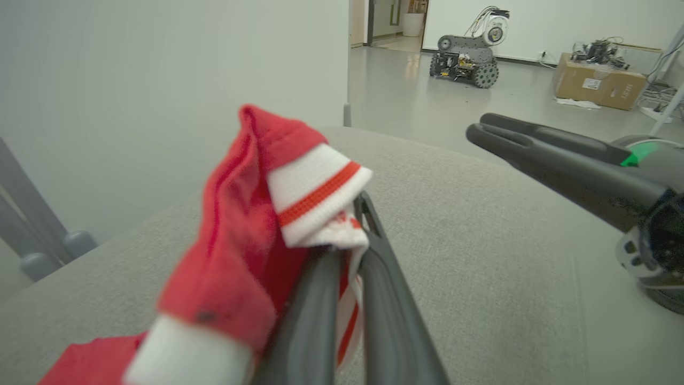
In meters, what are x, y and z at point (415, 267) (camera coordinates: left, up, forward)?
(-0.077, -0.087, 0.270)

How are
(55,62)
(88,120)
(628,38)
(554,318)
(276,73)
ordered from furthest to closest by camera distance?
(628,38) → (276,73) → (88,120) → (55,62) → (554,318)

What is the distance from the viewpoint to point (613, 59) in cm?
192.2

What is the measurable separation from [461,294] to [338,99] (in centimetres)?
95.8

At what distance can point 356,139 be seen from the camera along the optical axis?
21.55 inches

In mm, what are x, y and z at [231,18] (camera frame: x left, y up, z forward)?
(261, 390, 607)

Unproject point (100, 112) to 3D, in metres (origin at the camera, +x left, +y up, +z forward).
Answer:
(0.441, 0.130, 0.459)

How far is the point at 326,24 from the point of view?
2.879 ft

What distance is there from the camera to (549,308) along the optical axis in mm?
249

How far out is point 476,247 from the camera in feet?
0.984

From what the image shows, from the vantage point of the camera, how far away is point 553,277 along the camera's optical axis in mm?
278

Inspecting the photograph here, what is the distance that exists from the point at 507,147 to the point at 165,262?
318mm

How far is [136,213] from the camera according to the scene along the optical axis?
0.570 metres

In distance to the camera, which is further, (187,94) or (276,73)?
(276,73)

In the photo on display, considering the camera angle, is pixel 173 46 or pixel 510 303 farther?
pixel 173 46

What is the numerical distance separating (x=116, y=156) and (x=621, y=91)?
294.1 cm

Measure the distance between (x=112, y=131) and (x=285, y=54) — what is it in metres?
0.493

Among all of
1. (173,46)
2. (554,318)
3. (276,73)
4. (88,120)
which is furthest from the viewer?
(276,73)

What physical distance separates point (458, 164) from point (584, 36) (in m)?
3.147

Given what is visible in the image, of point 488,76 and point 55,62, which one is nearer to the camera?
point 55,62

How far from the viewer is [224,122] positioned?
685mm

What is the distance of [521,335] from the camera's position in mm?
223

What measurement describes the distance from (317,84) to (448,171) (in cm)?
66.6
